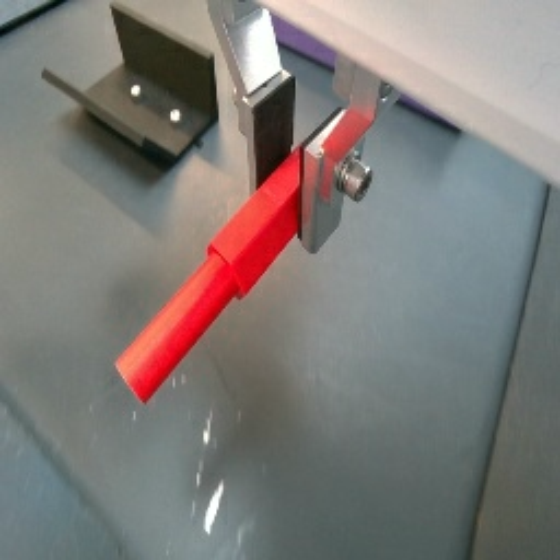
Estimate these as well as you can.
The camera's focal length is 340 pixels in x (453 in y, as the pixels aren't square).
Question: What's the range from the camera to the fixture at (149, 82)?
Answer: 333 mm

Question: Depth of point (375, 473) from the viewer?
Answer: 187 mm

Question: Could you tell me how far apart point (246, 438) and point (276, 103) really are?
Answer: 135 mm

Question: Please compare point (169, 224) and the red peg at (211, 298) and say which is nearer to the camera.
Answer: the red peg at (211, 298)

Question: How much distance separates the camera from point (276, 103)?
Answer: 138 mm

